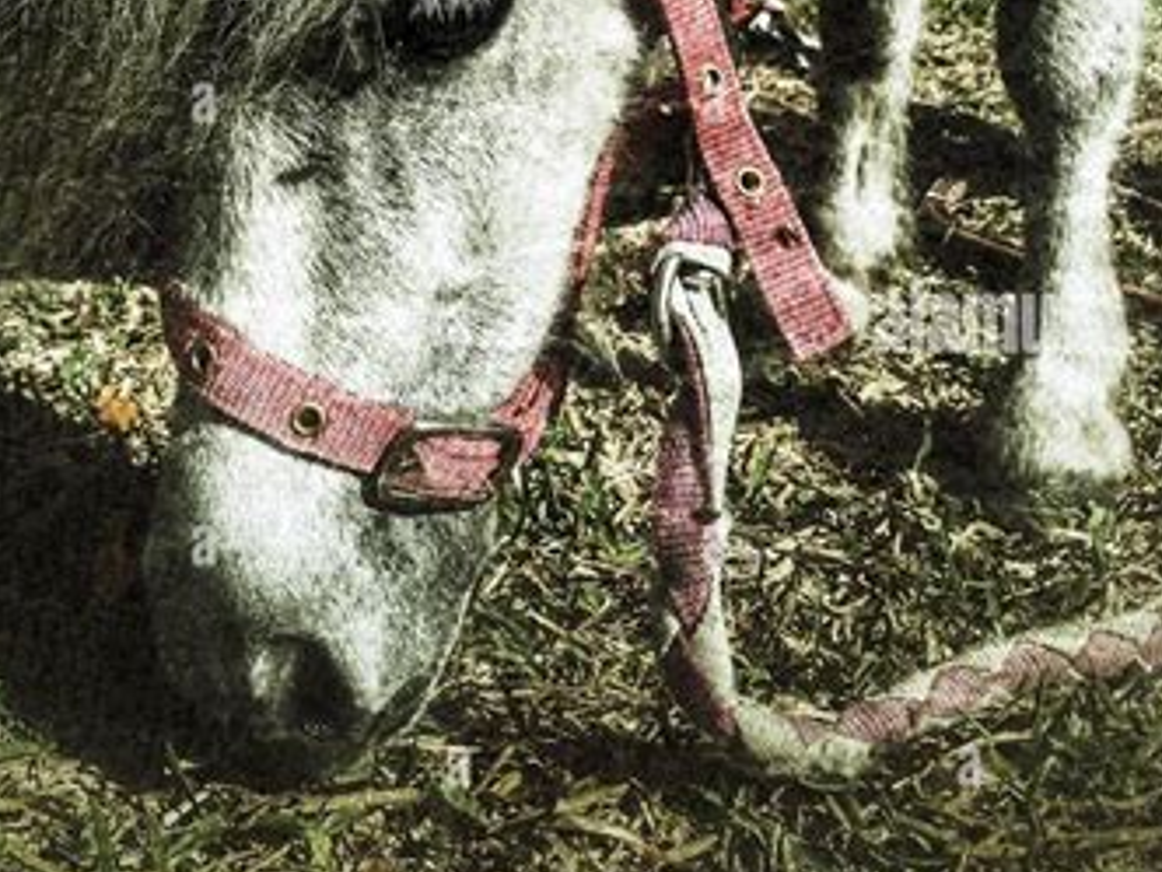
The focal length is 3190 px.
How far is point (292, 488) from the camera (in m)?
0.928
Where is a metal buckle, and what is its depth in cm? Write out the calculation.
Location: (446, 499)
Opposite edges: (365, 492), (523, 446)
Apparent size = sqrt((523 - 365)**2 + (492 - 446)**2) = 165 px
Real size ~ 4.8 cm
Depth = focal length * real size / apparent size = 3190 * 4.8 / 165 = 92.8 cm
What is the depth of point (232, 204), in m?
0.920
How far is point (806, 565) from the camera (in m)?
1.061
